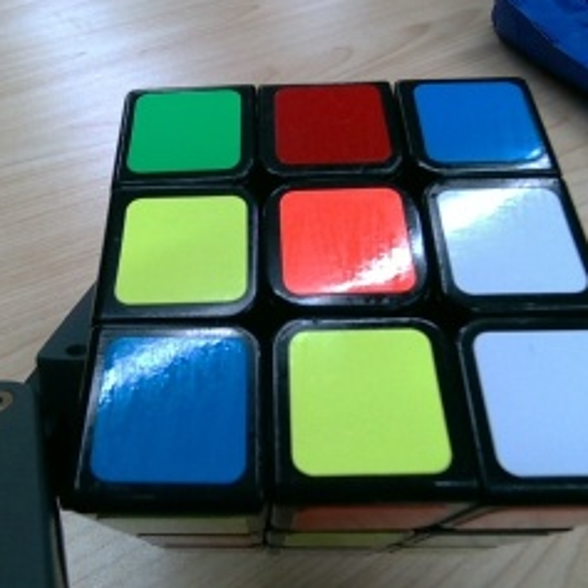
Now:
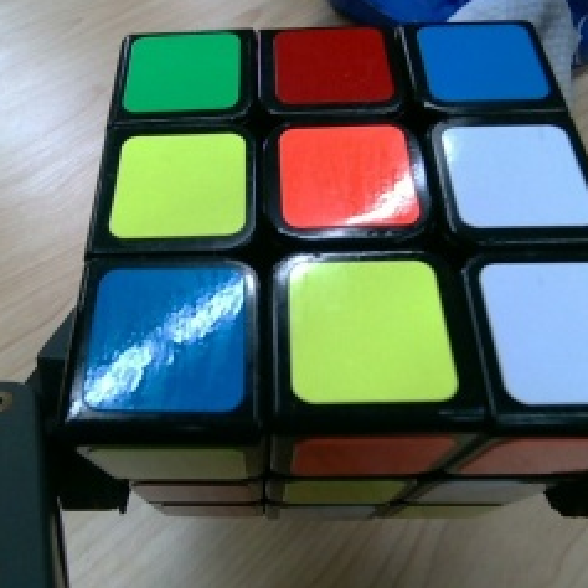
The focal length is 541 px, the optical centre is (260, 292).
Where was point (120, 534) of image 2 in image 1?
hidden
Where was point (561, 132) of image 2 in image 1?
moved
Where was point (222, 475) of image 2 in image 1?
on the gripper
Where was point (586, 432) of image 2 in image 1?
on the gripper
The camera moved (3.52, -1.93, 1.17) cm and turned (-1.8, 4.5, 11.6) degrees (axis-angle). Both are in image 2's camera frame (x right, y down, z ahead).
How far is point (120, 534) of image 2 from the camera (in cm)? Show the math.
Match in image 1: hidden, so can't triangulate
Depth ≈ 12.9 cm
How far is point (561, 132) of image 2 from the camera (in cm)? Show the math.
Match in image 1: it moved, so can't triangulate
Depth ≈ 7.6 cm
